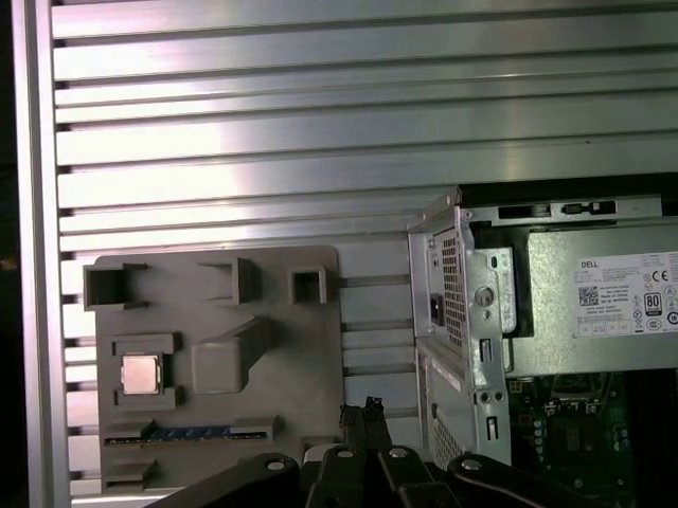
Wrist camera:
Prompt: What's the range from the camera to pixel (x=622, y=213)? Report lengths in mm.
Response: roughly 212 millimetres

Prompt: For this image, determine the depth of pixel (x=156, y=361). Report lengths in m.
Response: roughly 0.360 metres

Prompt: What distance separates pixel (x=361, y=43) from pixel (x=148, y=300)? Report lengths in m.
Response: roughly 0.306 metres

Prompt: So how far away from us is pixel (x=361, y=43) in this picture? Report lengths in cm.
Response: roughly 38.8 centimetres

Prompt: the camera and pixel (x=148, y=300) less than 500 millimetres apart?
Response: yes

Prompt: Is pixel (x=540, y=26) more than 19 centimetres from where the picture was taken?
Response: yes

